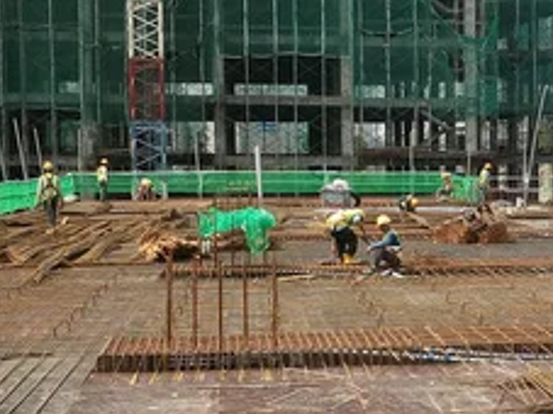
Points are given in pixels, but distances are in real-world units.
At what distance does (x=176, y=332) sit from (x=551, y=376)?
5.34 meters

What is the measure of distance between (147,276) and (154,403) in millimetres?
10079

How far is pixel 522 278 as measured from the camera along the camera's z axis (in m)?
18.9

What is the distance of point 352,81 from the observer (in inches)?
1966

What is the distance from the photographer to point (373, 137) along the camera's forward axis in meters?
62.4

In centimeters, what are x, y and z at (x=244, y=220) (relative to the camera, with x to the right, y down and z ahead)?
(-63, 28, 2287)

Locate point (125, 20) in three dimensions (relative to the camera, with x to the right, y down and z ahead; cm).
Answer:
(-650, -817, 5020)

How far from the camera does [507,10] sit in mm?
53853

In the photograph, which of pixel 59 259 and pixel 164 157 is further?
pixel 164 157

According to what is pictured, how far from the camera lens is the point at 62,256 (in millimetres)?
22444

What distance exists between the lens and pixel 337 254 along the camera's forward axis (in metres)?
21.1

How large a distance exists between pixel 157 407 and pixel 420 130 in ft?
170

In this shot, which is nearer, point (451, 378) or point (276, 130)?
point (451, 378)

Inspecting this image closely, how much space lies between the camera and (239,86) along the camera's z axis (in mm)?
57705

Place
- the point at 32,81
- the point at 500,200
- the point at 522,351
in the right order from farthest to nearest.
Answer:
the point at 32,81
the point at 500,200
the point at 522,351

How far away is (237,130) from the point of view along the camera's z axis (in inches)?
2288

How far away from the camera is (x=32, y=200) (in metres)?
38.3

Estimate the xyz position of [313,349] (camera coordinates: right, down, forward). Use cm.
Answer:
(40, 155, 1196)

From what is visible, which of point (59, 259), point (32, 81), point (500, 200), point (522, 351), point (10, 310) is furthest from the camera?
point (32, 81)

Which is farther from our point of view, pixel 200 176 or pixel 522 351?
pixel 200 176

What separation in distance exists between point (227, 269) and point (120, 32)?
32.0m

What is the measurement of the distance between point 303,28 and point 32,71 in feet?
39.4

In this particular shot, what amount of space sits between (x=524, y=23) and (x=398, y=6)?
7.81m
